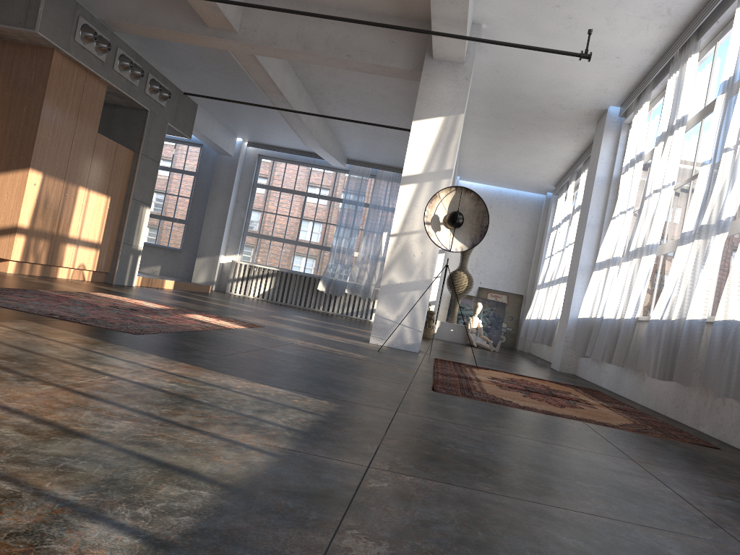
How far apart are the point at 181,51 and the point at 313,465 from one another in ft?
34.4

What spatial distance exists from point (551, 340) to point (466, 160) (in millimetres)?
4853

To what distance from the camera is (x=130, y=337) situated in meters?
3.80

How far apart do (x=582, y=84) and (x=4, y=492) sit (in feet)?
29.1

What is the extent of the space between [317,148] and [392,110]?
2.64 m

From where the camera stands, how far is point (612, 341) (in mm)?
6797

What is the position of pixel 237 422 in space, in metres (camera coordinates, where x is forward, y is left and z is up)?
(2.15, 0.54, -0.44)

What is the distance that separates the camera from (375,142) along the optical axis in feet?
46.6

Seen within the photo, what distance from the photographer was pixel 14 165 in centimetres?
755

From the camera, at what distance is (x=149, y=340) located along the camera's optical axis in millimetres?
3873

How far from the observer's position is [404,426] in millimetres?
2652

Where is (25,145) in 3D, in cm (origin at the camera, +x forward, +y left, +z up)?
(755, 439, 172)

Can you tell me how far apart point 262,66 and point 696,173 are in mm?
5965

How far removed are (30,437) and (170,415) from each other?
1.73ft

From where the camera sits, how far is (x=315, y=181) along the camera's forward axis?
1674 centimetres

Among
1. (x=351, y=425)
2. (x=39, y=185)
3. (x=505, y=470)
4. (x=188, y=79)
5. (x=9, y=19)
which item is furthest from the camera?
(x=188, y=79)

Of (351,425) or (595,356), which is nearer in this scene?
(351,425)

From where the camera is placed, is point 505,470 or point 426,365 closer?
point 505,470

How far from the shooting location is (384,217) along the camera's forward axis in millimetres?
16402

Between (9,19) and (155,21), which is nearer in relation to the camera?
(9,19)

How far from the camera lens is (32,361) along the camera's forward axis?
251 cm

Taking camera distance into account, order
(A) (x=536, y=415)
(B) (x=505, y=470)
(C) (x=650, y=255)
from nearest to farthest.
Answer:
(B) (x=505, y=470), (A) (x=536, y=415), (C) (x=650, y=255)

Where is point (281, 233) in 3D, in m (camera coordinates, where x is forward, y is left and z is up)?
(16.75, 3.03, 1.51)
